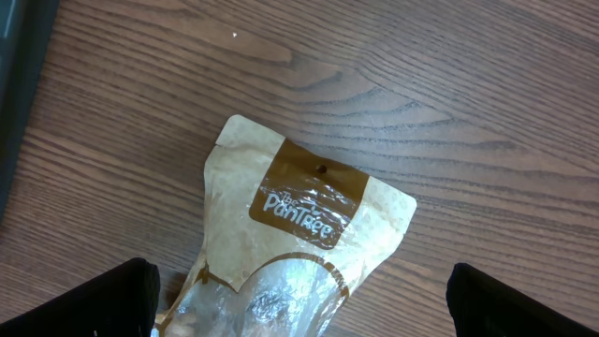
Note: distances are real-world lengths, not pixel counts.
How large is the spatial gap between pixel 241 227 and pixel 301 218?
0.140 ft

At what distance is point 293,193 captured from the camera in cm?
21.2

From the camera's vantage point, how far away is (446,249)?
9.69 inches

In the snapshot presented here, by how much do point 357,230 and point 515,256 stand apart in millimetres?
141

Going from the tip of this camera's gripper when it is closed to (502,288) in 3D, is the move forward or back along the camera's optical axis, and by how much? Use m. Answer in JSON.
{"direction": "back", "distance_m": 0.020}

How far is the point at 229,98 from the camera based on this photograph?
0.748 feet

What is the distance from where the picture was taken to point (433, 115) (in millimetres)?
232

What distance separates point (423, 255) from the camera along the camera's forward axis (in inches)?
9.70

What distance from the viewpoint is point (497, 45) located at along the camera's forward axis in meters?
0.227

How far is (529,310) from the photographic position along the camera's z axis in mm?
65

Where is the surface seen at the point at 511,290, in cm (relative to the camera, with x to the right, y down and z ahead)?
(5.2, 3.0, 7.4)

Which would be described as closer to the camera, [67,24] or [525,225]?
[67,24]

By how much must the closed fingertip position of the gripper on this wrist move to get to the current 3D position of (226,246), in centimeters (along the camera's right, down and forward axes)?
(-5.0, 1.8, 11.0)

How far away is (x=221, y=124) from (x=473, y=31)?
0.201 metres

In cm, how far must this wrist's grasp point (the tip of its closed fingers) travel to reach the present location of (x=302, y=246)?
12.8

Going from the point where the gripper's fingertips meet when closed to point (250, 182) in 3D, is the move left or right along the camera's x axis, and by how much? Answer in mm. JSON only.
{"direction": "left", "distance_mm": 34}

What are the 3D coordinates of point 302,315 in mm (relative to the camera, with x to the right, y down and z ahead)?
(1, 108, 224)

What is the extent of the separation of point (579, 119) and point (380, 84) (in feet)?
0.525

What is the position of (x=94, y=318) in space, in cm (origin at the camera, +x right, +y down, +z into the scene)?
(-4.8, 3.5, 7.0)

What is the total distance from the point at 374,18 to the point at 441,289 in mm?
222

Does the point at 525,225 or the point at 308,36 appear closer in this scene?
the point at 308,36

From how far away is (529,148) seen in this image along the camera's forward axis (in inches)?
9.34

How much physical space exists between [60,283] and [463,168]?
1.106 feet

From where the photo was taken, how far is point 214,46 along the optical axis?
0.732 feet
